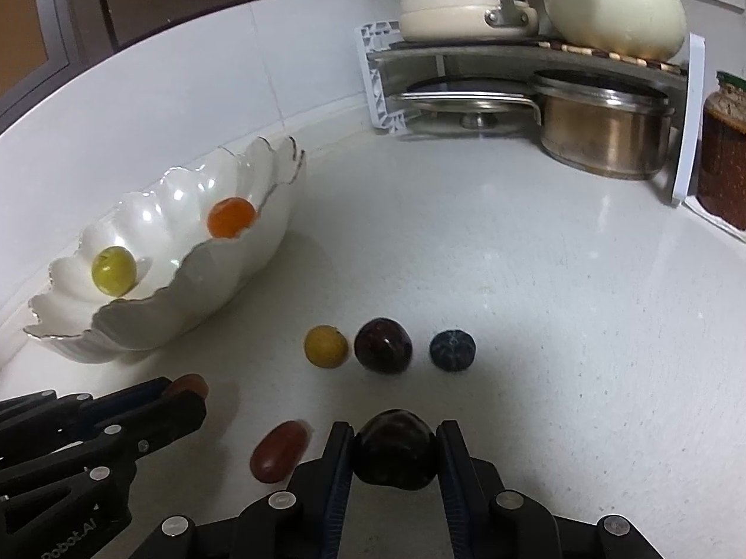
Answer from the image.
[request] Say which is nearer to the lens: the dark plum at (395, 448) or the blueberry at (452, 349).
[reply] dark plum
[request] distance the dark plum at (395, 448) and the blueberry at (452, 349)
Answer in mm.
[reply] 75
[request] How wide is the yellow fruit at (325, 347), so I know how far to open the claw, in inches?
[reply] 0.9
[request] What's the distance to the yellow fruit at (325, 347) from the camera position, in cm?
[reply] 18.1
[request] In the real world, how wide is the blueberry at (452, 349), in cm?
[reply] 2.2
